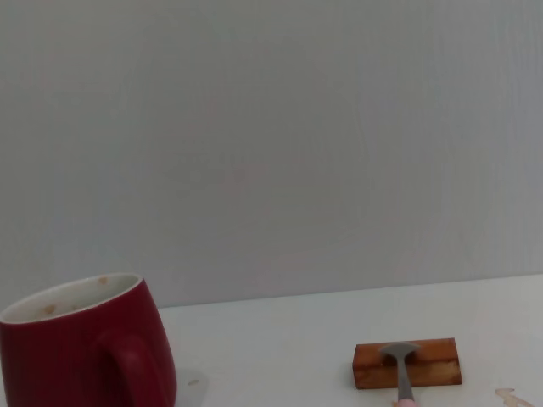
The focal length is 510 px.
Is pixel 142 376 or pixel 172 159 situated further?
pixel 172 159

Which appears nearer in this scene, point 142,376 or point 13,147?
point 142,376

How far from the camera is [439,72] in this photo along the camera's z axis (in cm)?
43.2

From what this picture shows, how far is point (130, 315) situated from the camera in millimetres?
280

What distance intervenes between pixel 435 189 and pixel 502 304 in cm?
11.0

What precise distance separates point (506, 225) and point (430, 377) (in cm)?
19.8

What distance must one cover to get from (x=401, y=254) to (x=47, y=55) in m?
0.368

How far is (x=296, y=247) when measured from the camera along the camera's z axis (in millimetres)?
481

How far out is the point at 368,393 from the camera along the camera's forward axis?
0.318 metres

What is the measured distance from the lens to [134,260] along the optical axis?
50.5cm

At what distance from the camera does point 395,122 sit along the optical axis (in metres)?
0.445

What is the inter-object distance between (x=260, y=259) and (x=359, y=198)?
11.0cm

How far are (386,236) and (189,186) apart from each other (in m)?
0.188

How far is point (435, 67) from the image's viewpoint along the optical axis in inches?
16.98

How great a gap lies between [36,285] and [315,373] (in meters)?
0.320

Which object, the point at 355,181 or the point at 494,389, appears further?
the point at 355,181

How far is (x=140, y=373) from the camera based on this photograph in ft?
0.848

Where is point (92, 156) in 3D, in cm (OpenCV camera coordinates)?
(-17.4, -4.5, 48.5)

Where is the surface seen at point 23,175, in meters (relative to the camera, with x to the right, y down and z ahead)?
(-0.243, -0.028, 0.496)

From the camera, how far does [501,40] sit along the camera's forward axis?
42.1 cm

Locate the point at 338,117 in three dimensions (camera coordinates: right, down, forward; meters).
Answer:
(0.053, -0.077, 0.450)
